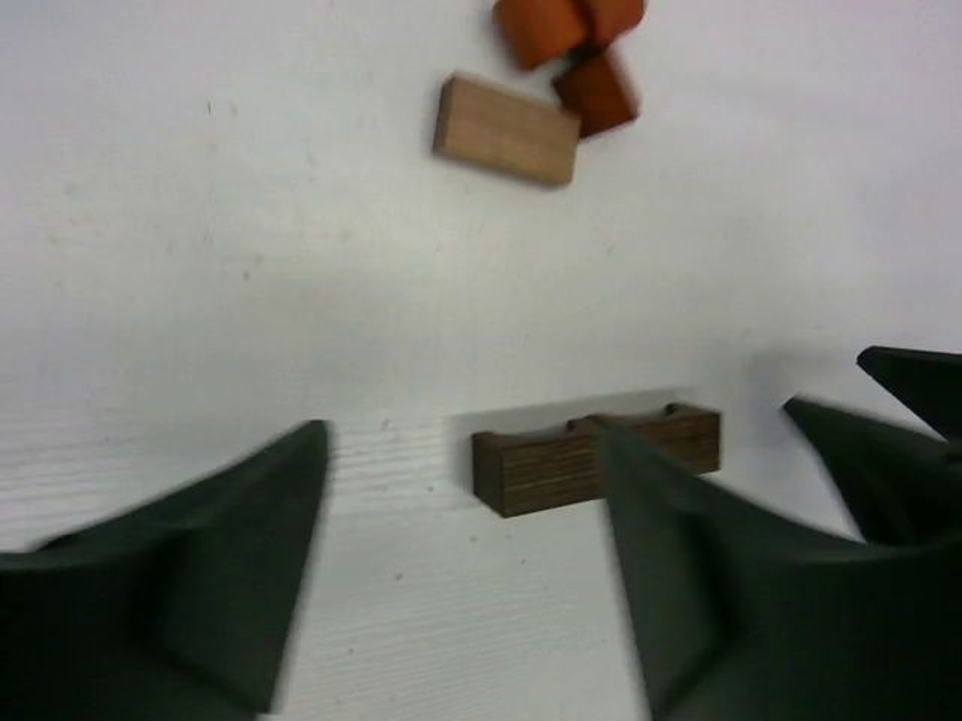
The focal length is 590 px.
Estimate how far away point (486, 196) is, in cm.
25.5
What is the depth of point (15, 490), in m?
0.19
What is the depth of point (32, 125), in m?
0.18
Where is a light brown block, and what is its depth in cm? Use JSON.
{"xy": [492, 128], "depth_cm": 23.7}
